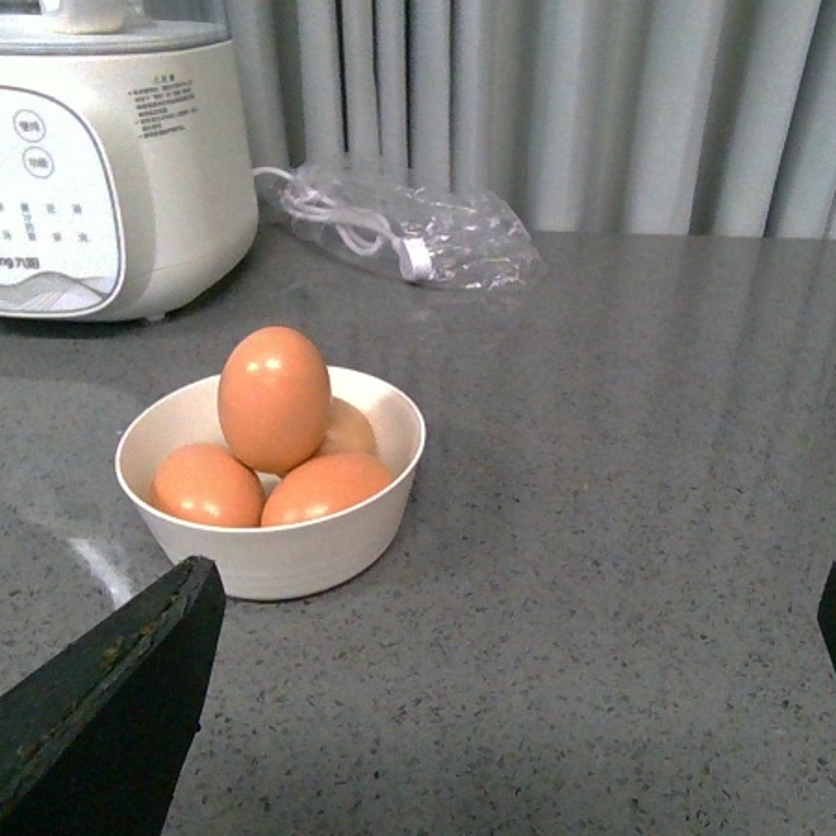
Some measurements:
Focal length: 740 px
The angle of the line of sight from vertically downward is 59 degrees.
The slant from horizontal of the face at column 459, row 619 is 0 degrees.
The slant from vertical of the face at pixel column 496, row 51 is 1 degree.
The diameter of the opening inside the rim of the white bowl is 11.2 centimetres.
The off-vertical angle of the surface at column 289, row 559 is 16 degrees.
